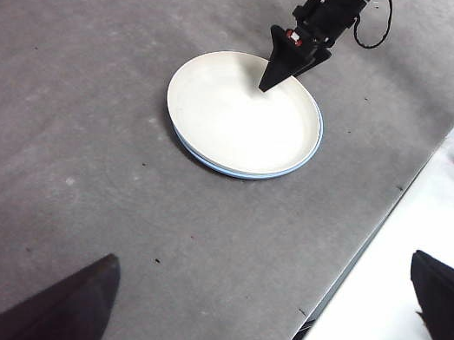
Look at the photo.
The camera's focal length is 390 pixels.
Straight-line range from the fingertips to the plates near (233, 121): 41.2 centimetres.
